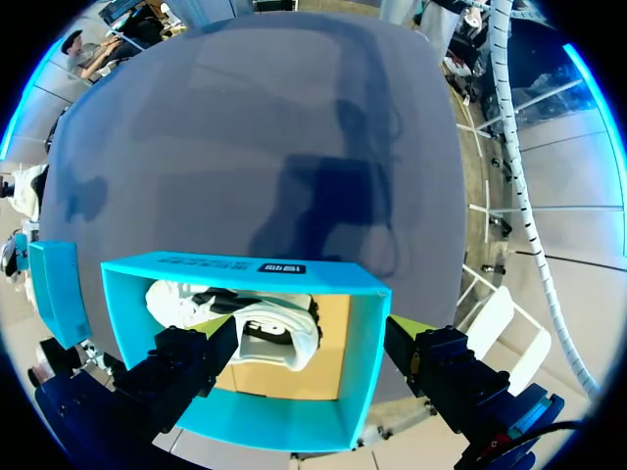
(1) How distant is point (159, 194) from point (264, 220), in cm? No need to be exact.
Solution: 22 cm
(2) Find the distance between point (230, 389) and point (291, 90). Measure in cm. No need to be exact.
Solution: 60 cm
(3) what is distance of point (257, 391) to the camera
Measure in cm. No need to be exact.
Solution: 33 cm
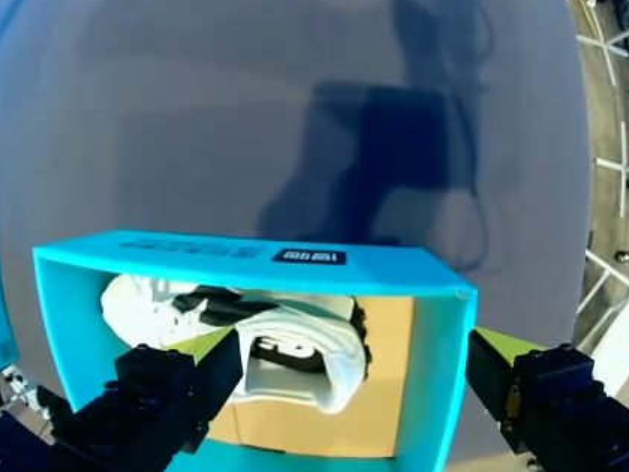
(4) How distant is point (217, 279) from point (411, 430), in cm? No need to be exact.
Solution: 27 cm
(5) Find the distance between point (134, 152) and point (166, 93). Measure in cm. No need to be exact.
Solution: 8 cm
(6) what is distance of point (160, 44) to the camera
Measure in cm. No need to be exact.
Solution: 31 cm
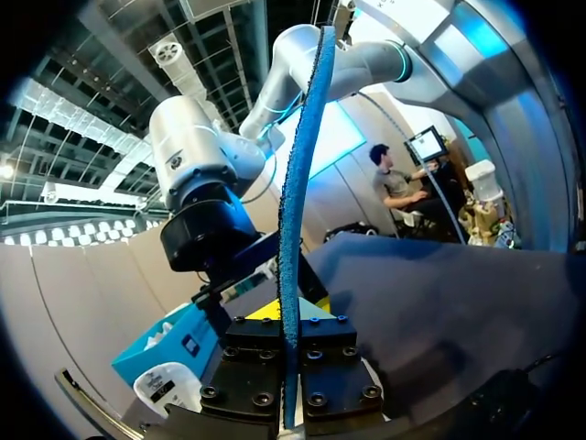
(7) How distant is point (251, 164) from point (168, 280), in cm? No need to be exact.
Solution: 253 cm
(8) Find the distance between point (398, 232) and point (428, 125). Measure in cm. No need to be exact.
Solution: 169 cm
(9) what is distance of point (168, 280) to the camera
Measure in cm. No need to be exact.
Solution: 211 cm
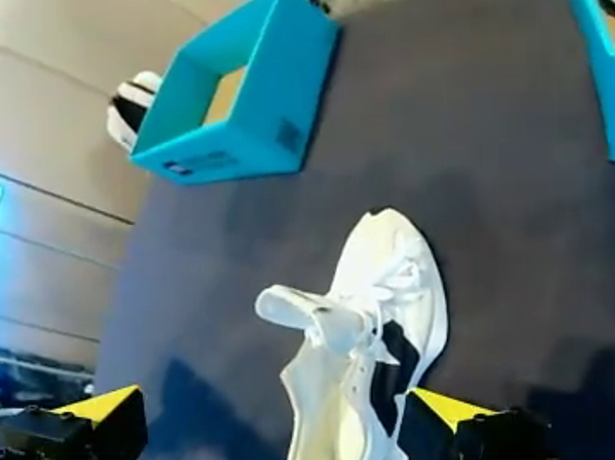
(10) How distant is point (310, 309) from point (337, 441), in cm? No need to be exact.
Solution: 15 cm
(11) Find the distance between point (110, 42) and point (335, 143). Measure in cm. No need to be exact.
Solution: 192 cm
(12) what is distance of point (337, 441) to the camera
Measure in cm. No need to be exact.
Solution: 28 cm
